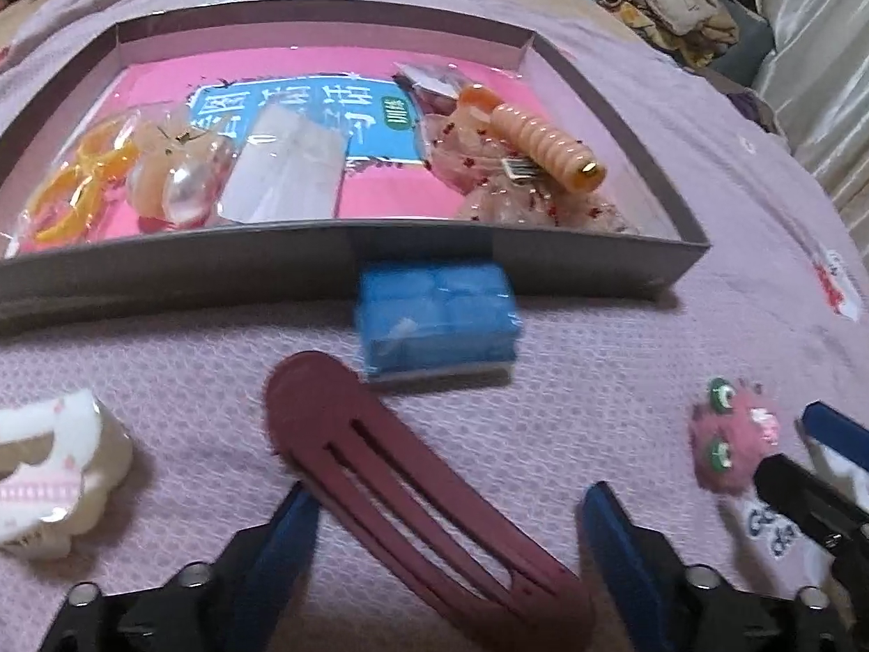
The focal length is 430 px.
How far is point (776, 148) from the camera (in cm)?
43.3
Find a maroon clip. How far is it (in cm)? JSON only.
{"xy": [326, 420], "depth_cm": 10.1}
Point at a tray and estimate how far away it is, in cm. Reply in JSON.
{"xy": [306, 260], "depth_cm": 10.9}
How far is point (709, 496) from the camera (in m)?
0.14
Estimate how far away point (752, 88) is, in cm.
112.1
